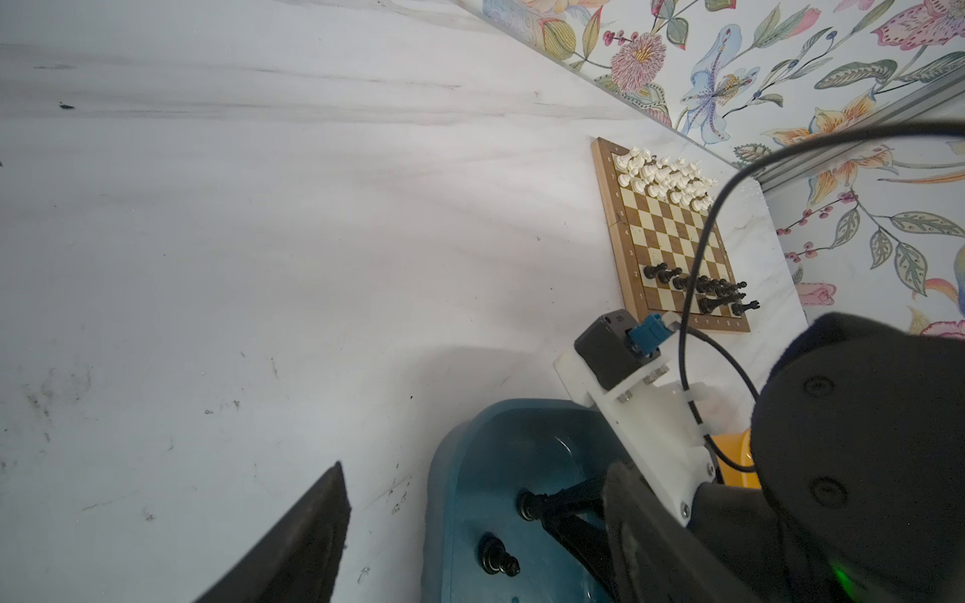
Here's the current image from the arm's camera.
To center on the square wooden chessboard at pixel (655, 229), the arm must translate right.
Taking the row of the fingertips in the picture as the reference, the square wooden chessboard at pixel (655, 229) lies above it.
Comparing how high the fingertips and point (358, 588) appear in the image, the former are higher.
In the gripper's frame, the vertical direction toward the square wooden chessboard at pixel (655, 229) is down.
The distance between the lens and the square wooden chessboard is 44.3 centimeters.
